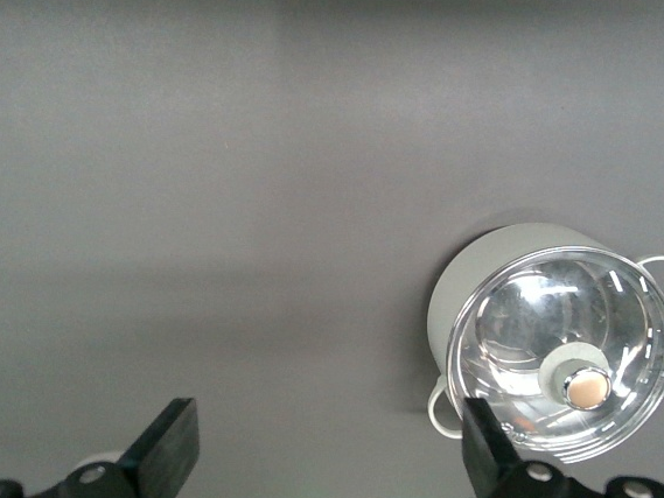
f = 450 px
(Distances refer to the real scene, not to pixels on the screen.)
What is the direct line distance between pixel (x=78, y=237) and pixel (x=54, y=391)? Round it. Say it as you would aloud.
twenty-three centimetres
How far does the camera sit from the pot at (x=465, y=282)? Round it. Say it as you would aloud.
forty-eight centimetres
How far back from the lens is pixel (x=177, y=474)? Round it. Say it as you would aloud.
fourteen centimetres
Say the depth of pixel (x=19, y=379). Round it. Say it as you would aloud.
sixty-three centimetres
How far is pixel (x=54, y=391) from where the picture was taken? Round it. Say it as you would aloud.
sixty-four centimetres
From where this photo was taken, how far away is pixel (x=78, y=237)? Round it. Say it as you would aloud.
fifty-eight centimetres
